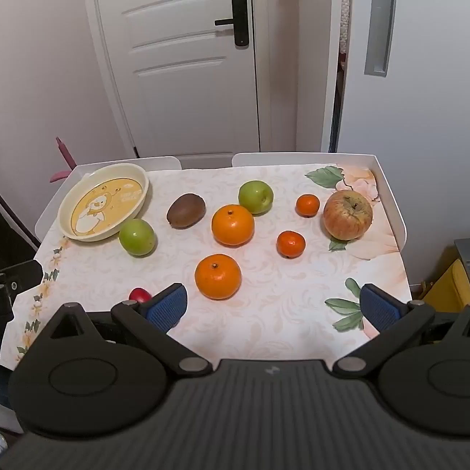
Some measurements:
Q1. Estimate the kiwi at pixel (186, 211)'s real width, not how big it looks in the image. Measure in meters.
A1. 0.064 m.

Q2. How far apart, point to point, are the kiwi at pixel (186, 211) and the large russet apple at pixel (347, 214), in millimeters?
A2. 235 mm.

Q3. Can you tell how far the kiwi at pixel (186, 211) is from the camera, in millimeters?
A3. 399 mm.

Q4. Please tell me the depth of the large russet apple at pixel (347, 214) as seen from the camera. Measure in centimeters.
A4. 34.8 cm.

